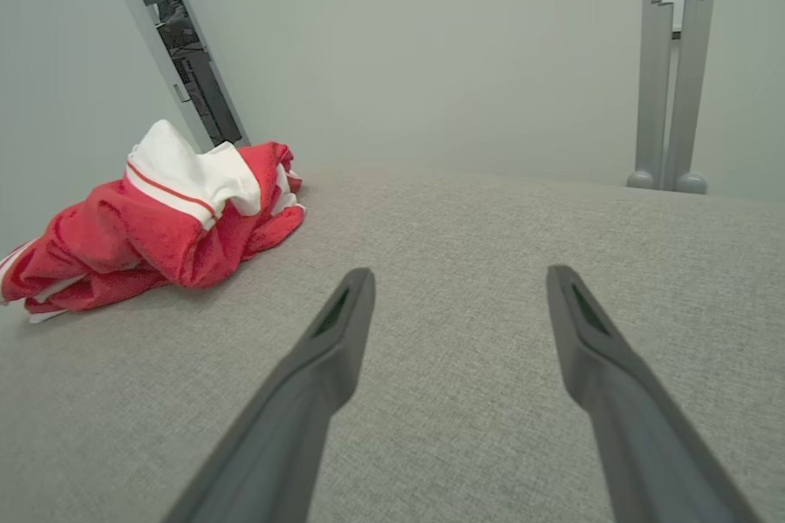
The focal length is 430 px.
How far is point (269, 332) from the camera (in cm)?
27.4
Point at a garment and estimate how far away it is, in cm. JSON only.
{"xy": [148, 221], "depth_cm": 29.5}
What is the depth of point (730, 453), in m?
0.160
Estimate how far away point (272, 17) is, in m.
0.843
